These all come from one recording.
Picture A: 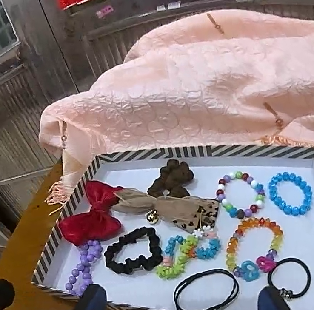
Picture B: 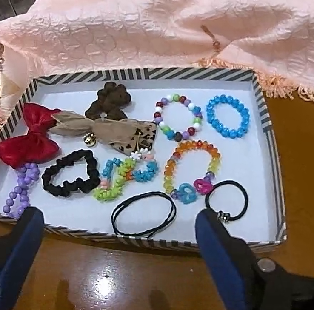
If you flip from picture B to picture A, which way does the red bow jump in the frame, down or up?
down

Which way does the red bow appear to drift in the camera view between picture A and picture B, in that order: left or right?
left

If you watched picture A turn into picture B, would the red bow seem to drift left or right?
left

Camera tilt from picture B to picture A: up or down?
up

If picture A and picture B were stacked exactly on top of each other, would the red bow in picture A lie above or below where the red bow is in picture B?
below

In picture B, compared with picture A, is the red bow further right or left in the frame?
left

